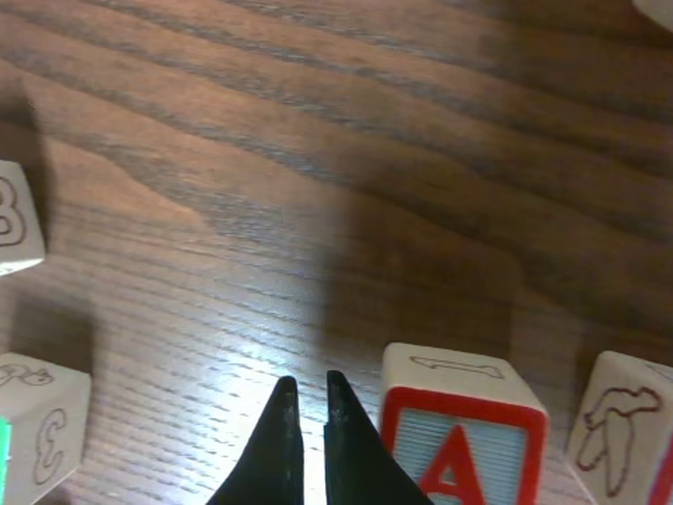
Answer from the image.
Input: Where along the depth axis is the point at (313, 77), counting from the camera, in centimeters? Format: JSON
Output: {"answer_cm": 11.4}
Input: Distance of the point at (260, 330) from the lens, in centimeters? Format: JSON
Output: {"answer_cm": 12.0}
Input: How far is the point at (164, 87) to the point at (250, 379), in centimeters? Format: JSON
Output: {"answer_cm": 8.2}
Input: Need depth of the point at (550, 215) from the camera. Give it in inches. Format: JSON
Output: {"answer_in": 4.3}
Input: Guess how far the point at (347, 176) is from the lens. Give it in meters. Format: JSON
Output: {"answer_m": 0.114}
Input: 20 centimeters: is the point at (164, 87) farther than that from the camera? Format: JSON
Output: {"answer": false}
